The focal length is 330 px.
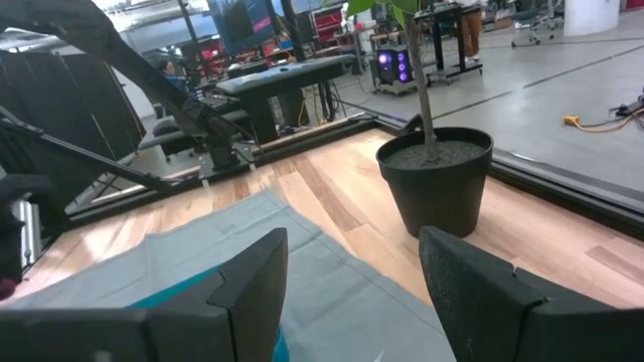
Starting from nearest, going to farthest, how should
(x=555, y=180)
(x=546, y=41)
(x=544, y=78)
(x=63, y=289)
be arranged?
(x=555, y=180) < (x=63, y=289) < (x=544, y=78) < (x=546, y=41)

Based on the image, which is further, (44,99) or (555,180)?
(44,99)

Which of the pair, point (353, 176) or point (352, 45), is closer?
point (353, 176)

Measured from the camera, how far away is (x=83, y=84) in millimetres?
3903

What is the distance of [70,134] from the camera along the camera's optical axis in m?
3.507

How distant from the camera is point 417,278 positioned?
12.63 inches

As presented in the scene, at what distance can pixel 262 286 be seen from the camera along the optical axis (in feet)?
0.248

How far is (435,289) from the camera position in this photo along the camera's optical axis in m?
0.094

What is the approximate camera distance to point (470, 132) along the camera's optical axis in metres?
0.380

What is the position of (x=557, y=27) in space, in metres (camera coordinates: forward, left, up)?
(5.312, -3.863, 2.551)

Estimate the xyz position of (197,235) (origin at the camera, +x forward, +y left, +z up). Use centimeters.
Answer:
(51.4, 19.7, -8.4)

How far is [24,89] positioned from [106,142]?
1017 mm

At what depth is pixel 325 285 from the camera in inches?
13.45

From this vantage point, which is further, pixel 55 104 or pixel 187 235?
pixel 55 104

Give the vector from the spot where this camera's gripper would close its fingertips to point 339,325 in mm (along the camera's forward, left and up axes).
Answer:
(181, -4, -109)

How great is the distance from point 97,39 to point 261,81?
0.625 m

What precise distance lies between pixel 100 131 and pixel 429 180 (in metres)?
4.665

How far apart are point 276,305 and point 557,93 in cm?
396.2

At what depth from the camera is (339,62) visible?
120.5 cm

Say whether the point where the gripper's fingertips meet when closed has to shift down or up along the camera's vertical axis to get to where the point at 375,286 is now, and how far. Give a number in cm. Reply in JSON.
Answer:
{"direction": "down", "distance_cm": 8.4}

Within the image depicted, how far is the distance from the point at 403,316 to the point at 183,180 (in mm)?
595

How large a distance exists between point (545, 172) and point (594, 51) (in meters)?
5.208

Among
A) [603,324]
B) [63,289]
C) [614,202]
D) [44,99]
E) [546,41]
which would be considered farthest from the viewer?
[546,41]

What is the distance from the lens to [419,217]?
1.179 feet

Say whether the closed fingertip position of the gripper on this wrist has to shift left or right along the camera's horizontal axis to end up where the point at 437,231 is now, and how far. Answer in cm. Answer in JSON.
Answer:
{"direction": "right", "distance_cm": 2.4}

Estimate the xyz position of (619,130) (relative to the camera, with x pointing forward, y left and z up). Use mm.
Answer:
(2221, -2036, 361)

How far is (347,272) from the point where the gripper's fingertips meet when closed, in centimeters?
25.7
